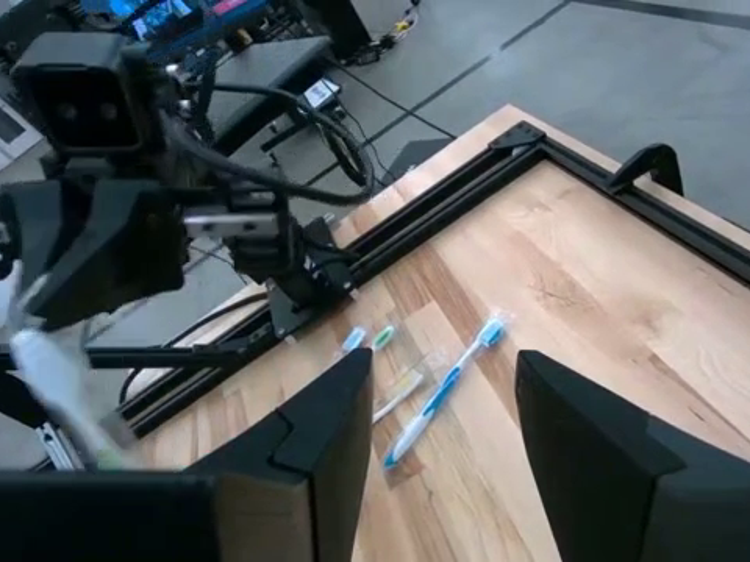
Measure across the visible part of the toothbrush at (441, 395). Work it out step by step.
Physical size ≈ 18.5 cm
Endpoints: (384, 467), (502, 321)
Size in pixels = √((502 − 384)² + (467 − 321)²) = 188 px
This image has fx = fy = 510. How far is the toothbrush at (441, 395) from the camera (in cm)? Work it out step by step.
Distance = focal length × physical size ÷ size in pixels = 510 × 18.5 ÷ 188 = 50.2 cm
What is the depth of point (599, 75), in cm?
234.5
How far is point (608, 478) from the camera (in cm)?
6.7
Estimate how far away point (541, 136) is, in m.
0.67
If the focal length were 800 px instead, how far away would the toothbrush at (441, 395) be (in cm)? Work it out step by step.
Distance = focal length × physical size ÷ size in pixels = 800 × 18.5 ÷ 188 = 78.7 cm
